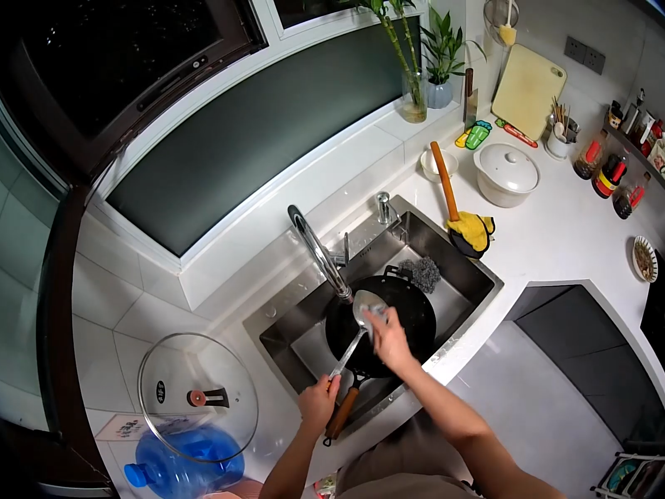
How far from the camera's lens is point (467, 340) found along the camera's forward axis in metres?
0.56

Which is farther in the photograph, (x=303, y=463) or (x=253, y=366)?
(x=253, y=366)

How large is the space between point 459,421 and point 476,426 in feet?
0.11

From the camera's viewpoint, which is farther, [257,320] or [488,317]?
[257,320]

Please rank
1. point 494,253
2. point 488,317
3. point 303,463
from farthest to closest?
point 494,253 > point 488,317 > point 303,463

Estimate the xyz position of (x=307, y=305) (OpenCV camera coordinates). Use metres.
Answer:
(-0.084, 0.188, 0.850)

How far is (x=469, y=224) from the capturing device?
2.155ft

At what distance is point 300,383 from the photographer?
0.68m

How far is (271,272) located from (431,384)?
49.5 centimetres

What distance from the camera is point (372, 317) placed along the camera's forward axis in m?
0.52

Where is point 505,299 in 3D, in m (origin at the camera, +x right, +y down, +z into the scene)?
(0.470, 0.139, 0.574)

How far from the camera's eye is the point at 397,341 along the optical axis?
1.556 ft

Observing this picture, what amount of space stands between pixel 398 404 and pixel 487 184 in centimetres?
68.1

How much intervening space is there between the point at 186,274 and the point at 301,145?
0.51m

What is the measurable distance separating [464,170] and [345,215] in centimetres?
42.9

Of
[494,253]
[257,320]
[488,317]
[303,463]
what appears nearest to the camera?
[303,463]

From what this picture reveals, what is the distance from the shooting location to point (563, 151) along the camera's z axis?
0.68 meters

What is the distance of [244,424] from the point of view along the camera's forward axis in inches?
23.02

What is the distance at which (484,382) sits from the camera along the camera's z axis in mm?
1123

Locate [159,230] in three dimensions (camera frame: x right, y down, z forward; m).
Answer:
(-0.453, -0.048, 0.557)

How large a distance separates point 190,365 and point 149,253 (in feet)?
1.18

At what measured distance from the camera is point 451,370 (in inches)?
21.57

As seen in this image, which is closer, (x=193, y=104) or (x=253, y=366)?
(x=193, y=104)
